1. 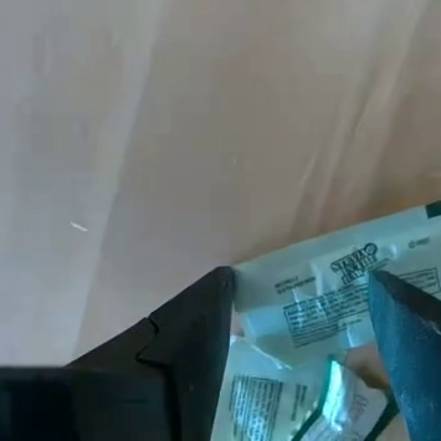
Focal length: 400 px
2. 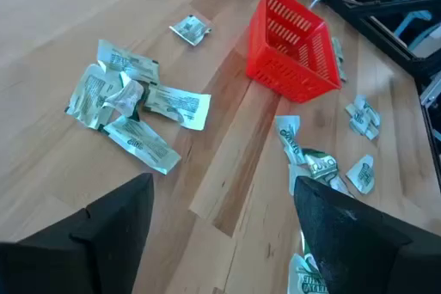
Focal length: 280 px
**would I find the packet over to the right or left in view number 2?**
Left

